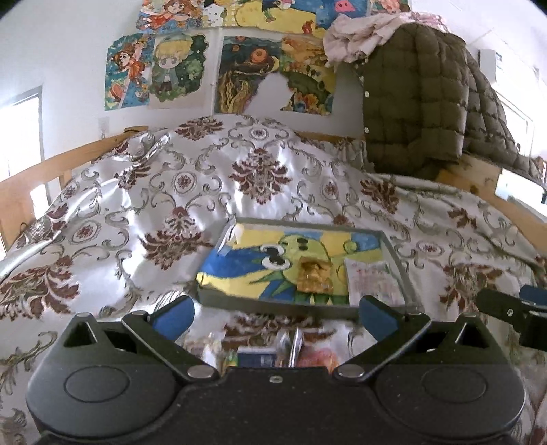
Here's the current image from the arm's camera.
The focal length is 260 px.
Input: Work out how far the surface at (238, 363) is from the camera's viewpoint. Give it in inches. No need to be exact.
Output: Around 11 inches
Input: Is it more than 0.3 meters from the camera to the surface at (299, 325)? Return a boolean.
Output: True
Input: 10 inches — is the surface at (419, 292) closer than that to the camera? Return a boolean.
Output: False
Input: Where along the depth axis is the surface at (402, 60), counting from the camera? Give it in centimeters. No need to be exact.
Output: Around 64 centimeters
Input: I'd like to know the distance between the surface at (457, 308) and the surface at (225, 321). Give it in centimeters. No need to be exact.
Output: Around 38 centimeters
